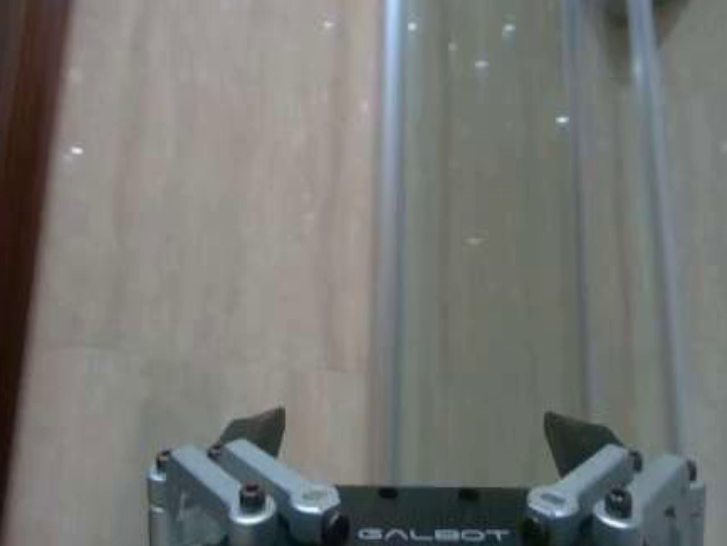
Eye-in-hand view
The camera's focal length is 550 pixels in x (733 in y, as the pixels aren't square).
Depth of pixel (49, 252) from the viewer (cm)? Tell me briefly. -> It's roughly 69.7 cm from the lens.
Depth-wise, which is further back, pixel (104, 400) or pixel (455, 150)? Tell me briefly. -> Pixel (455, 150) is further.
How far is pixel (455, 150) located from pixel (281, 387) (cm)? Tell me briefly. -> That's roughly 38.2 cm.
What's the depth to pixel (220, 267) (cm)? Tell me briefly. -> Roughly 81.7 cm.
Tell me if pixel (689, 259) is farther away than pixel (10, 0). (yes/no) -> yes
